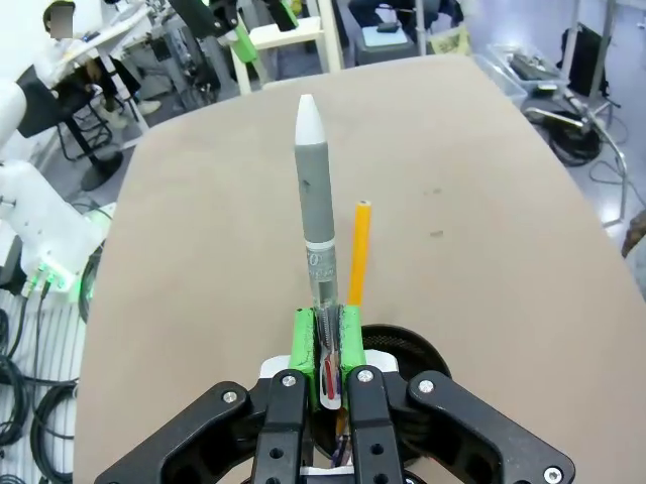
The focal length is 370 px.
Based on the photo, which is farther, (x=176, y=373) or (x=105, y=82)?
(x=105, y=82)

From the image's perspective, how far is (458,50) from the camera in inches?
65.18

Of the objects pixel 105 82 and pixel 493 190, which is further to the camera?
pixel 105 82

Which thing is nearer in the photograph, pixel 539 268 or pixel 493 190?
pixel 539 268

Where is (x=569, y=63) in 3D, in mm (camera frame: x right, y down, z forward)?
(1347, -1033, 1494)

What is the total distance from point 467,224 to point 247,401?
12.15 inches

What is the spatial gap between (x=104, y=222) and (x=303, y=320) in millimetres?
675

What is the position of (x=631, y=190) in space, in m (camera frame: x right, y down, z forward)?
(1.422, -0.284, 1.250)

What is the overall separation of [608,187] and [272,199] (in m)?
1.618

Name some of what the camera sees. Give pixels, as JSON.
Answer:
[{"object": "grey-and-white pen", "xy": [314, 193]}]

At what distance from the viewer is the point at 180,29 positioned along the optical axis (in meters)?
1.789

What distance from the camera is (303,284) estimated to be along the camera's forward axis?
34.1 cm

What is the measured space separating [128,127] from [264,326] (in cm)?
251.2

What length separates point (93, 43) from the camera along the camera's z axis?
1500mm

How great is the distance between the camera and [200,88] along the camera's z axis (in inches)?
77.86

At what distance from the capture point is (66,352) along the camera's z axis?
50.8 cm

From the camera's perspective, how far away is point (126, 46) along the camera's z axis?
200.9 centimetres

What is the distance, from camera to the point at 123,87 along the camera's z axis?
1.850 metres
